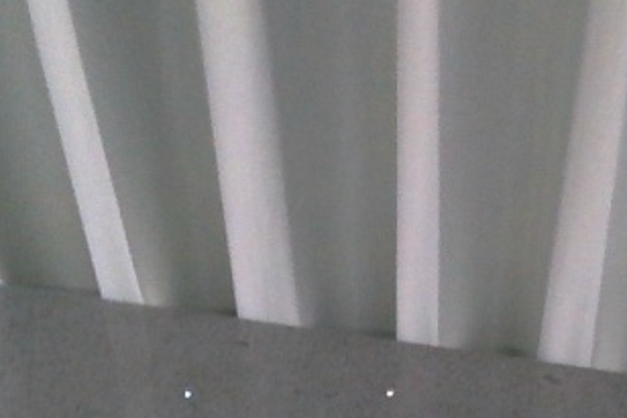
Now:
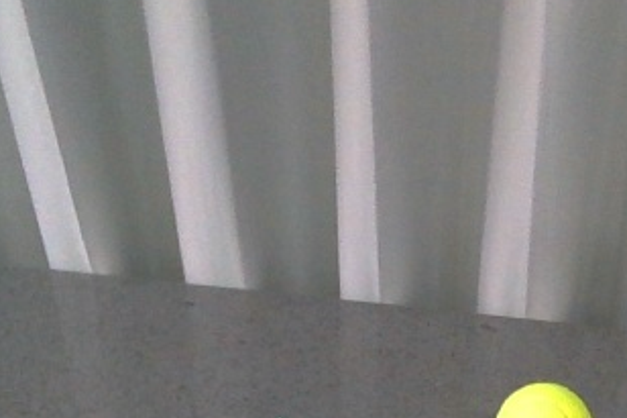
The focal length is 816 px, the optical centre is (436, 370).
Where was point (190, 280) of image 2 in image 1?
[243, 315]
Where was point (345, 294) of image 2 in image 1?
[402, 335]
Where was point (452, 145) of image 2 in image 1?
[522, 191]
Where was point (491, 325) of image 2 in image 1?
[555, 376]
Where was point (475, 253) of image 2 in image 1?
[540, 301]
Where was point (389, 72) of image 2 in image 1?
[460, 118]
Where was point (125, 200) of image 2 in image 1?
[179, 232]
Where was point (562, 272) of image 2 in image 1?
out of view
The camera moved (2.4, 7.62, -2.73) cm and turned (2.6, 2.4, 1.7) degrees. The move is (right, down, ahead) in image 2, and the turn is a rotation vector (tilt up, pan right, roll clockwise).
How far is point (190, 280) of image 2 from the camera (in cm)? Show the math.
Same point in image 1: (243, 315)
Lens distortion: small
Corrected for the turn = (243, 315) rotated by (-2.6, -2.4, -1.7) degrees = (206, 358)
Shift in y = 358 - 280 = 78 px
Pixels from centre = 358 - 370 = -12 px
Depth = (focal length * move down - pixels from centre * move ahead) / shift = (816 * 7.62 - (-12) * (-2.73)) / 78 = (6217.92 - 32.76) / 78 = 6185.16 / 78 = 79.3 cm
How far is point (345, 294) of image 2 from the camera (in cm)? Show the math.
Same point in image 1: (402, 335)
Lens distortion: small
Corrected for the turn = (402, 335) rotated by (-2.6, -2.4, -1.7) degrees = (367, 374)
Shift in y = 374 - 294 = 80 px
Pixels from centre = 374 - 370 = 4 px
Depth = (focal length * move down - pixels from centre * move ahead) / shift = (816 * 7.62 - 4 * (-2.73)) / 80 = (6217.92 - (-10.92)) / 80 = 6228.84 / 80 = 77.9 cm
